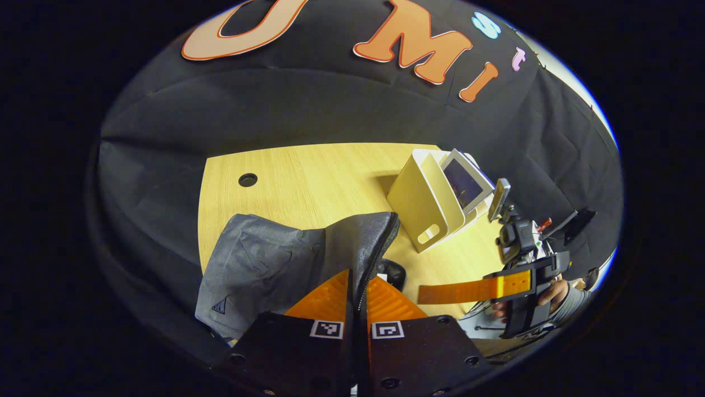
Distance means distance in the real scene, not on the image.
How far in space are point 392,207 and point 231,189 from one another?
47.5cm

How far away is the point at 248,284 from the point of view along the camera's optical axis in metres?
0.26

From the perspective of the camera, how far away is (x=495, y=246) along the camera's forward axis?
1.861 feet

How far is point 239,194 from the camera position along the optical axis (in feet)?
1.35

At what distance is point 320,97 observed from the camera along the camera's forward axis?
0.44 meters

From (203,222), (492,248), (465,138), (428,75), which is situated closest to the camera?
(203,222)

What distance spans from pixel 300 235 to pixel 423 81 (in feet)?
2.17

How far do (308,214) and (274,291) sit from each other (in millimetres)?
232

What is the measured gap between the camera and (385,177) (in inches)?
24.78

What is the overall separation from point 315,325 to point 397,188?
1.599ft

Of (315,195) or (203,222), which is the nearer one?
(203,222)

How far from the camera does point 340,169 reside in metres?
0.59

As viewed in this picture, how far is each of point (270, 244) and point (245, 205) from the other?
15.1 centimetres

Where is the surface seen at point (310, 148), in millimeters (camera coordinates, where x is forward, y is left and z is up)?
(619, 152, 207)

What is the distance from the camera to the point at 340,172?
58.0cm

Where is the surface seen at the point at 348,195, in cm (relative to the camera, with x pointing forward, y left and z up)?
(52.2, 1.2, 0.9)

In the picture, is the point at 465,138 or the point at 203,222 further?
the point at 465,138

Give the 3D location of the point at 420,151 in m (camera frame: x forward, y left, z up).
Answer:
(0.451, -0.186, 0.147)

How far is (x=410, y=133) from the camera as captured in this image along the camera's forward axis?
760 mm

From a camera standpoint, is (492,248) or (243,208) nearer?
(243,208)

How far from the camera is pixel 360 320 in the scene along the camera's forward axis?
0.231 ft

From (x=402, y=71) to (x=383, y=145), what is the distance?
1.355ft

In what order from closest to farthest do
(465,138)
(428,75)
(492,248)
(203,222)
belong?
(203,222) < (428,75) < (492,248) < (465,138)
